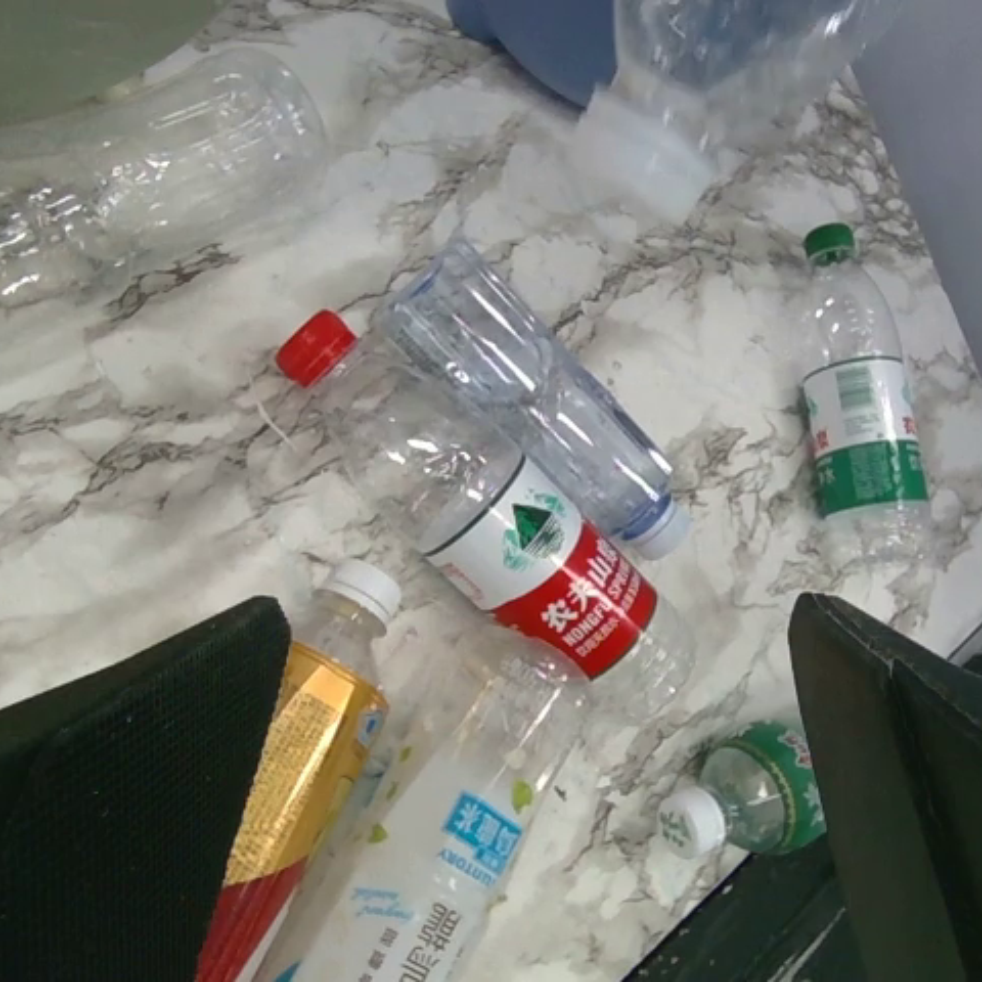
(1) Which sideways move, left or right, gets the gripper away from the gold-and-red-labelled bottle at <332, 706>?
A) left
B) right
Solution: B
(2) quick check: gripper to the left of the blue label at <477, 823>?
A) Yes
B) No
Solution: B
